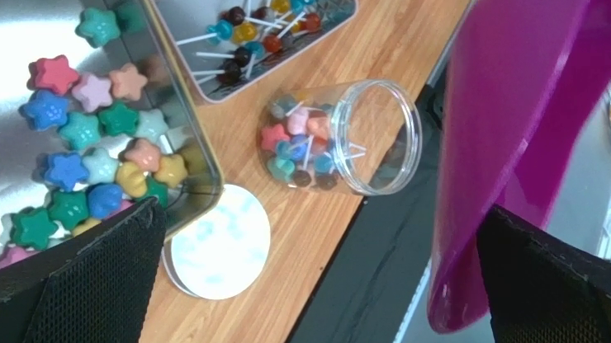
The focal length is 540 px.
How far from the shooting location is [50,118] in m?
0.313

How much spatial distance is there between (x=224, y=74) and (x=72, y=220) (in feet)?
0.489

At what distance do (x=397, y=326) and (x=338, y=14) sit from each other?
12.22 inches

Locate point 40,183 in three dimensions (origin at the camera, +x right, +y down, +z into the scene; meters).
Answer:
(-0.156, 0.007, 0.320)

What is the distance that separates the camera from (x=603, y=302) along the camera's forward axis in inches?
3.24

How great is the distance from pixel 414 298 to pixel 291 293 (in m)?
0.163

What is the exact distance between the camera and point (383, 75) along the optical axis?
0.531 metres

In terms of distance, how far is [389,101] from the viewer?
16.12 inches

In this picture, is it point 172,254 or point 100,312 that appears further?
point 172,254

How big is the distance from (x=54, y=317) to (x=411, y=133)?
354 millimetres

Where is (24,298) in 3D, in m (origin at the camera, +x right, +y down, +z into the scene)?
(-0.043, 0.019, 0.083)

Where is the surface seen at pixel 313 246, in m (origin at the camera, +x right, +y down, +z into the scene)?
(0.007, 0.065, 0.472)

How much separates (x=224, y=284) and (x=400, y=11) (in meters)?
0.330

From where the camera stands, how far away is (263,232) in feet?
1.381

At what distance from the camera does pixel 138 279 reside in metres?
0.132

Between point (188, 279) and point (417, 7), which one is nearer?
point (188, 279)

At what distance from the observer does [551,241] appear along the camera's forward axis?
11.0 cm

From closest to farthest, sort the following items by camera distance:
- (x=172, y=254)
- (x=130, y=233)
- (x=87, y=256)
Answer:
(x=87, y=256) < (x=130, y=233) < (x=172, y=254)

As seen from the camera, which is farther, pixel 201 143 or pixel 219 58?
pixel 219 58

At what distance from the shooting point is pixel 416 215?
1.834ft

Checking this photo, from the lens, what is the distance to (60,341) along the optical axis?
0.094 m

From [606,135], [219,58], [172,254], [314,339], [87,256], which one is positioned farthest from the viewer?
[606,135]

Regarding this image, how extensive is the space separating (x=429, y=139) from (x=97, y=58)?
0.357 metres
